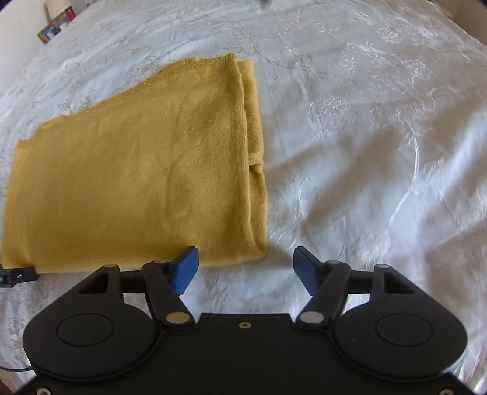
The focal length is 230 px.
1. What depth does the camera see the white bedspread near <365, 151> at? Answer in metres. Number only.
0.177
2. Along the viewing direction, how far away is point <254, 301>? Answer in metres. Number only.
0.142
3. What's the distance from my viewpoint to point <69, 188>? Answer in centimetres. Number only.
19.6
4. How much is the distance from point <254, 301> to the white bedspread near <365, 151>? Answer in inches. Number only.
6.0
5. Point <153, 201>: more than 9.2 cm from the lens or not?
Yes.
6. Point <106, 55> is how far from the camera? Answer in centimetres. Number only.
32.4
